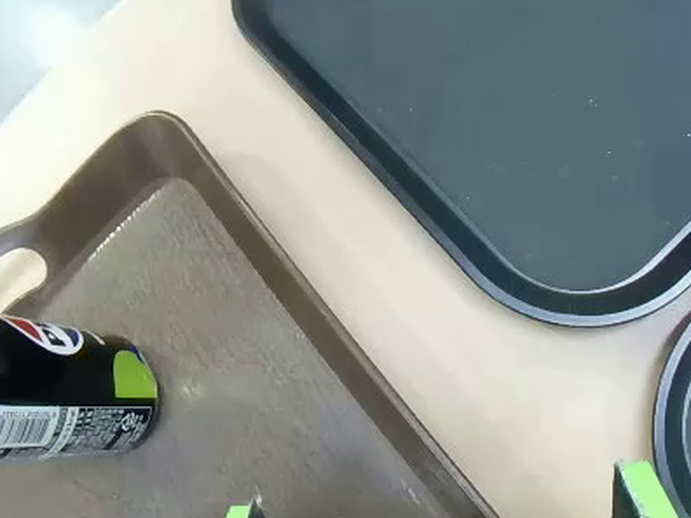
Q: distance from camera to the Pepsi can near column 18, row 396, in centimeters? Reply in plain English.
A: From where the picture was taken, the Pepsi can near column 18, row 396 is about 18.1 cm away.
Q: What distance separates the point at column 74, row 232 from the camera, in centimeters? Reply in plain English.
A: The point at column 74, row 232 appears at a camera distance of 28.9 cm.
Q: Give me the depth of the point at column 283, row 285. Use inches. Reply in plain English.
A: The range from the camera to the point at column 283, row 285 is 10.2 in.
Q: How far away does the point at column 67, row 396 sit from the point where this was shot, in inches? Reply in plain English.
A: Along the camera's viewing axis, the point at column 67, row 396 is 8.0 in out.
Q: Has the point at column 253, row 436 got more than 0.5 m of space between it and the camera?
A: No
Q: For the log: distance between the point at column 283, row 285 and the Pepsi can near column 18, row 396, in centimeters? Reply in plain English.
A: The point at column 283, row 285 and the Pepsi can near column 18, row 396 are 11.7 cm apart.
